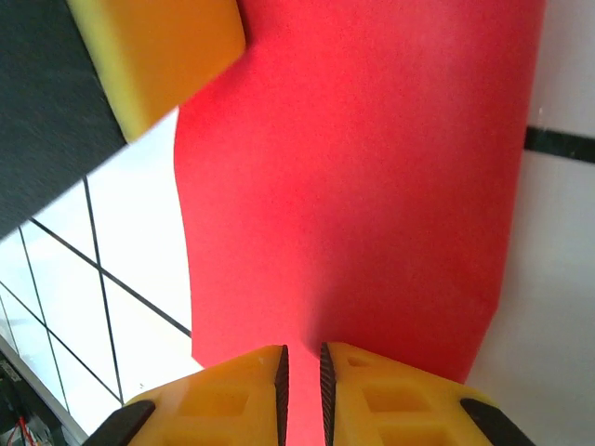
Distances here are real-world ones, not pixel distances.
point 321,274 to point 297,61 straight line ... 52 mm
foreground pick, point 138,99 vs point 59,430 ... Point 138,99
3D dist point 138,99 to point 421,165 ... 54 mm
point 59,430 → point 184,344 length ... 309 mm
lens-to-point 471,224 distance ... 71 mm
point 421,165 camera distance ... 73 mm
